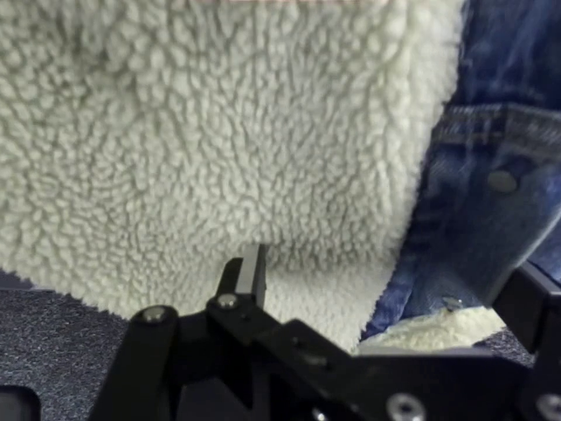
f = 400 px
> Which one is closer up, the jacket at (205, 145) or the spot at pixel (169, 328)?
From the camera's viewpoint, the closer of the jacket at (205, 145) and the spot at pixel (169, 328) is the spot at pixel (169, 328).
> how far away is the spot at pixel (338, 322) from the camera in this shot
In camera coordinates, the spot at pixel (338, 322) has a depth of 17.2 cm.
> Which lies at a shorter distance from the camera: the spot at pixel (341, 265) or the spot at pixel (195, 25)?
Of the spot at pixel (341, 265) and the spot at pixel (195, 25), the one in front from the camera's view is the spot at pixel (195, 25).
